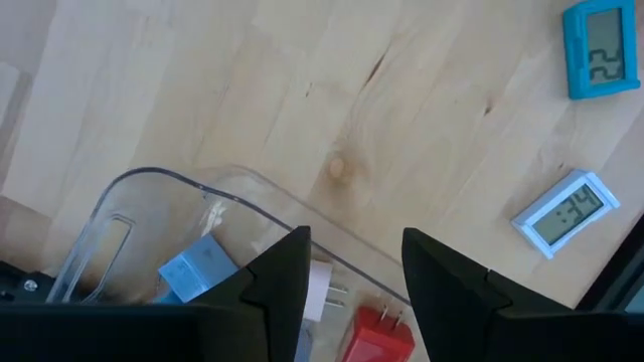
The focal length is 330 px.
**Question:** After trading the spots of the red block at (381, 337) and the blue block at (196, 272), which way would the blue block at (196, 272) have moved in the picture, left or right?
**Answer:** Right

**Question:** In the camera image, which way should you move to go from the red block at (381, 337) toward the blue block at (196, 272), left or right?
**Answer:** Left

